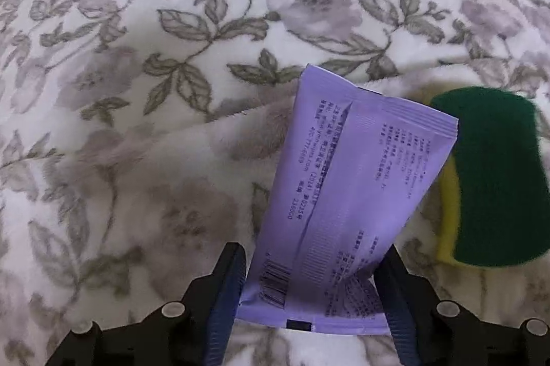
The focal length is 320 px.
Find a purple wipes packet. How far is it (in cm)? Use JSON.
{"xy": [344, 176], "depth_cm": 9.7}
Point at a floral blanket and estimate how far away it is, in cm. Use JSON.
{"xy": [102, 73], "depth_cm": 18.6}
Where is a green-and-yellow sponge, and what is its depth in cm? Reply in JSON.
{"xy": [497, 176], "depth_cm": 13.9}
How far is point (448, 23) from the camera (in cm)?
21.3
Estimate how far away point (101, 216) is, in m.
0.152
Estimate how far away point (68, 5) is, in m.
0.215
